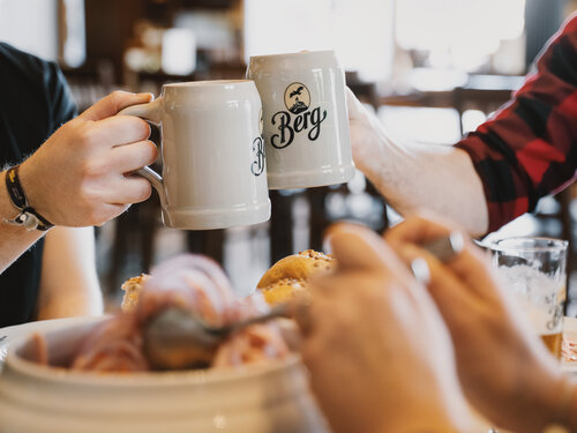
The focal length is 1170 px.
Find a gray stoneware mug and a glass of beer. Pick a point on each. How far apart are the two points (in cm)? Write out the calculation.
Gray stoneware mug: at (209, 154), depth ≈ 110.5 cm
Glass of beer: at (537, 282), depth ≈ 108.8 cm
Gap across the image ≈ 32.9 cm
Depth gap = 110.5 − 108.8 = 1.7 cm
Total distance = √(gap across the image² + depth gap²) = √(32.9² + 1.7²) = 32.9 cm
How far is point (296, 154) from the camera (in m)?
1.201
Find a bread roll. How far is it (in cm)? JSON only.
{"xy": [293, 275], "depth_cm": 111.9}
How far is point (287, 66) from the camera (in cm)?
118.5
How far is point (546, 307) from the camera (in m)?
1.072
